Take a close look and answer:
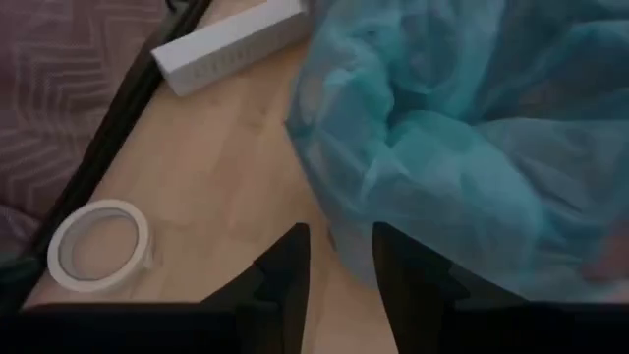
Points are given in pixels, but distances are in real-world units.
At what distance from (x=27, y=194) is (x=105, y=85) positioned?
47.8cm

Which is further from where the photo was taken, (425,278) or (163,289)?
(163,289)

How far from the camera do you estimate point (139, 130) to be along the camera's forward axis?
428 millimetres

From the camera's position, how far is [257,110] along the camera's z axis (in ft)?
1.487

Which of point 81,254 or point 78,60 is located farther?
point 78,60

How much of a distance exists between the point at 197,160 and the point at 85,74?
971mm

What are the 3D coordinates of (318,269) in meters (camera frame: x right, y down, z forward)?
(0.003, 0.101, 0.358)

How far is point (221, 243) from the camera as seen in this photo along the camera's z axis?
365 mm

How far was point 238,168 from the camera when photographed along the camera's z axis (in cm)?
41.0

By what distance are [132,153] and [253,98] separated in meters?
0.177

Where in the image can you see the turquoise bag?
(472, 128)

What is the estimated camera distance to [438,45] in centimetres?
19.7

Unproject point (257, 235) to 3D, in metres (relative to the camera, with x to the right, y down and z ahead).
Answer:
(-0.068, 0.065, 0.372)

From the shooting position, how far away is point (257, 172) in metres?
0.409

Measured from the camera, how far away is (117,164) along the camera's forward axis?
1.322ft

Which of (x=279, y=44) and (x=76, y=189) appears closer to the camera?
(x=76, y=189)

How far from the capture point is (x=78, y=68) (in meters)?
1.034

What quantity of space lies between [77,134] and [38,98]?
0.606ft
